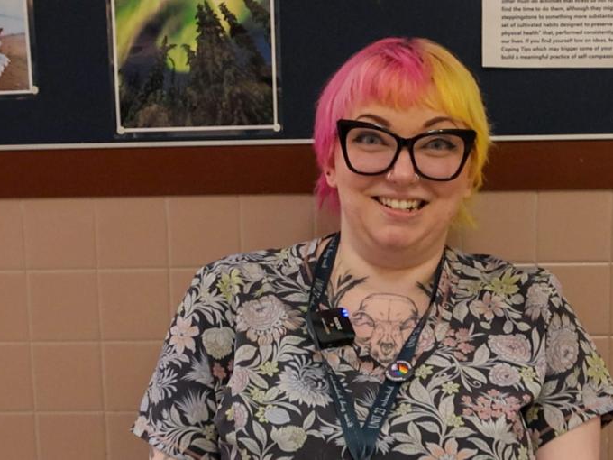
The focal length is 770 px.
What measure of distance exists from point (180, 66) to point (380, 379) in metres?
0.73

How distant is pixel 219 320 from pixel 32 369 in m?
0.58

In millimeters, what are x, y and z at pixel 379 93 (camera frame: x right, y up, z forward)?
(114, 212, 1183)

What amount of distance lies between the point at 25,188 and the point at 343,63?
681mm

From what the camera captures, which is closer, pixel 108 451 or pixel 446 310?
pixel 446 310

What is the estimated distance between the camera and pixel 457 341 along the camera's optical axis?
4.03 feet

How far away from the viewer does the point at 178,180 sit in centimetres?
154

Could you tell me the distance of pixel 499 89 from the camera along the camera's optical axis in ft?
4.82

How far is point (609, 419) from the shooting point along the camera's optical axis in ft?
4.15

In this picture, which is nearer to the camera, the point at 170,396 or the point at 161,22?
the point at 170,396

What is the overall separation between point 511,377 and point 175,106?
81 cm

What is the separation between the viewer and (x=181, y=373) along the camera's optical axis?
4.08 feet

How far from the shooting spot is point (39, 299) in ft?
5.27

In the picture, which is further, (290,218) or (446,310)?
(290,218)

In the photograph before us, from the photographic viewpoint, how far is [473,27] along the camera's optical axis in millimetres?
1454

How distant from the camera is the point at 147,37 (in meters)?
1.50

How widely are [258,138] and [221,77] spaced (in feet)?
0.45

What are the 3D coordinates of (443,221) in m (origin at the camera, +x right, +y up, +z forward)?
(0.22, 0.01, 1.23)

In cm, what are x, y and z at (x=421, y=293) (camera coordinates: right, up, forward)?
(19, -11, 128)

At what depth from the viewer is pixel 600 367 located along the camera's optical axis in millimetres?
1268

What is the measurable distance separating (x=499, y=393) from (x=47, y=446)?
0.99m
